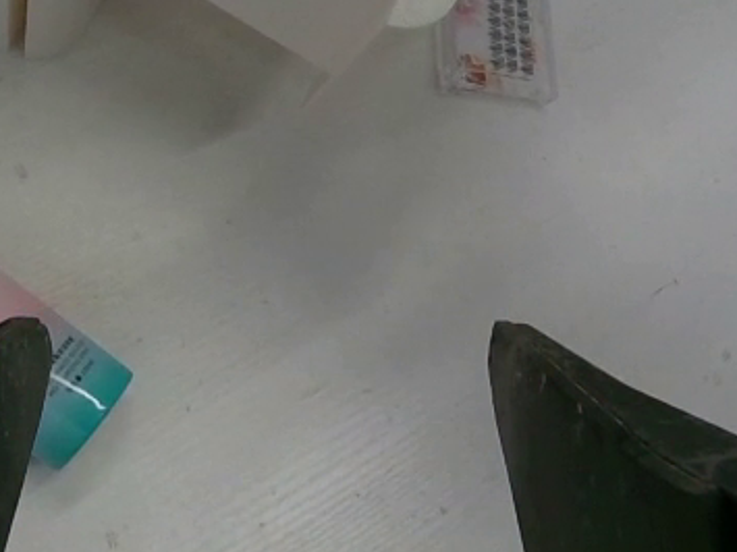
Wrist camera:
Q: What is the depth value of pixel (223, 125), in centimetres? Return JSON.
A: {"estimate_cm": 36.4}
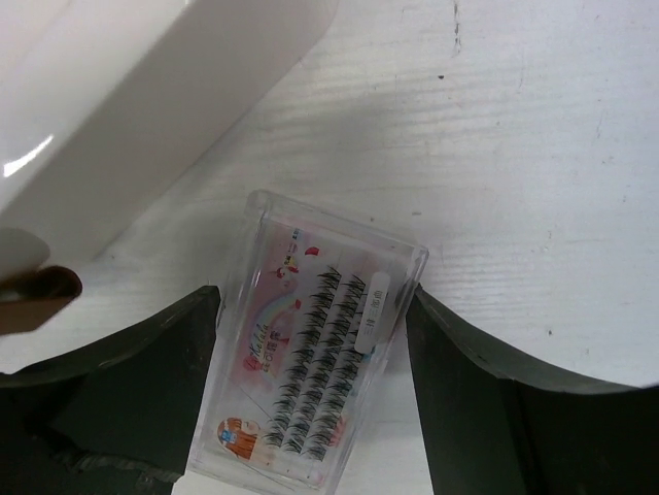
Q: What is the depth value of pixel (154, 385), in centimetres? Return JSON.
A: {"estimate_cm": 9.5}
